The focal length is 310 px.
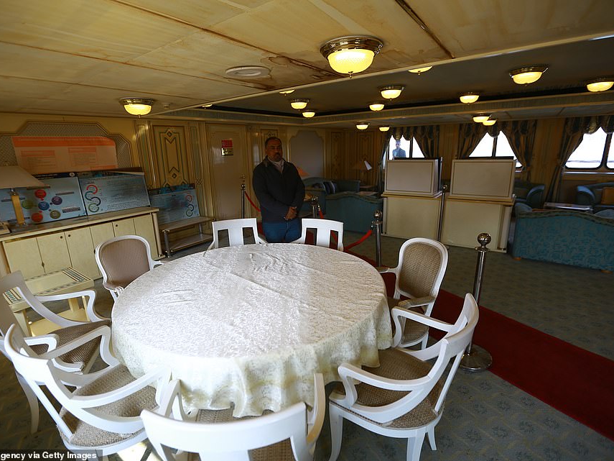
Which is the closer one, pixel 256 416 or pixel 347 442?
pixel 256 416

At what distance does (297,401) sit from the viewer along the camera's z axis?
4.51 feet

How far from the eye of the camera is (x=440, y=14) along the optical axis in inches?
56.5

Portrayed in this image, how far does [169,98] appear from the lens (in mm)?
3188

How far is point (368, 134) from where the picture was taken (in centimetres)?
985

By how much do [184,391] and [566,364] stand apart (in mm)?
2600

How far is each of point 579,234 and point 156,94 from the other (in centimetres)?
500

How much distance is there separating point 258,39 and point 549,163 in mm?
8294

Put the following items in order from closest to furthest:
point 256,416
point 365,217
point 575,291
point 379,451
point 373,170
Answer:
point 256,416, point 379,451, point 575,291, point 365,217, point 373,170

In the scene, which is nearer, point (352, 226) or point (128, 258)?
point (128, 258)

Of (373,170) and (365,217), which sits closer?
(365,217)

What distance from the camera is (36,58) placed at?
1.65 meters

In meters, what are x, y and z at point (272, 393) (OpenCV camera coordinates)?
(-0.15, 0.68, 1.31)

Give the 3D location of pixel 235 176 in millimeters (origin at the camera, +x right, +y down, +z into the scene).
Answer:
(-1485, -1113, 6453)

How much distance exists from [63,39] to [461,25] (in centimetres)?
190

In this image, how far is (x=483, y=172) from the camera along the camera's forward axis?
4635 millimetres

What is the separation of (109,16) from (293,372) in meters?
1.63

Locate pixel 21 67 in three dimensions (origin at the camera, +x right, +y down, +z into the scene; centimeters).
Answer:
(-169, -96, 178)

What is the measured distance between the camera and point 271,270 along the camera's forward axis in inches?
85.7

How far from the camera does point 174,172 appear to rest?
17.5 feet

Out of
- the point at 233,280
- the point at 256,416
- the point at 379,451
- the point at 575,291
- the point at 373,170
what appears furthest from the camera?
the point at 373,170

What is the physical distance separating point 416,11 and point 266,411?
6.22ft

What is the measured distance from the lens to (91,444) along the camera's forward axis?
1.21 m
